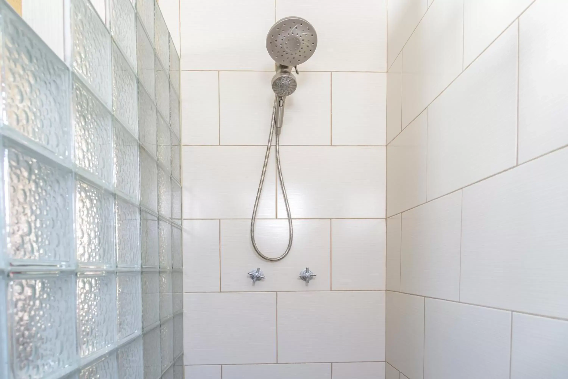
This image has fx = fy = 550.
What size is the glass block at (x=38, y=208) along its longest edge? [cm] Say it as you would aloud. Twenty centimetres
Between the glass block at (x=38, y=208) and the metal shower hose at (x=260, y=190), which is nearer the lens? The glass block
